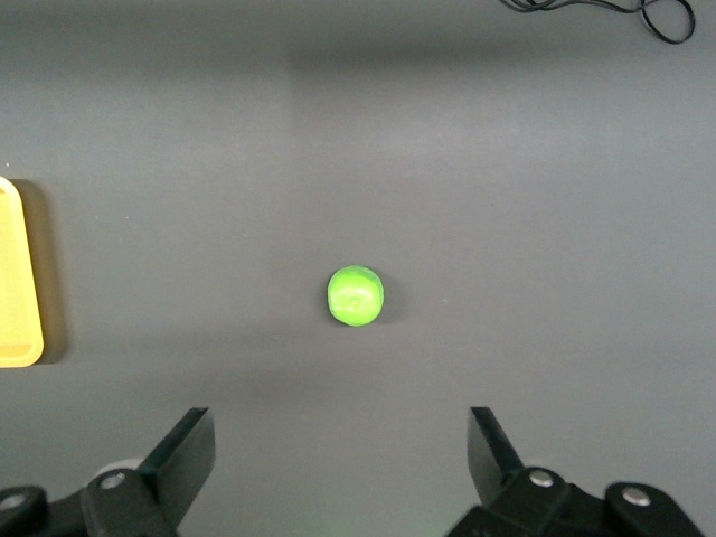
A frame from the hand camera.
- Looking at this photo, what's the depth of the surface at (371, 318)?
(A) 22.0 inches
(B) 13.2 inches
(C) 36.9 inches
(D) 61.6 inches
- A
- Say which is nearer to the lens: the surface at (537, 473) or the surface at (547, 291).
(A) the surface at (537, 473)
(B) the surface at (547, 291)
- A
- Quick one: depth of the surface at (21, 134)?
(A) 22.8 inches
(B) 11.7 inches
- A
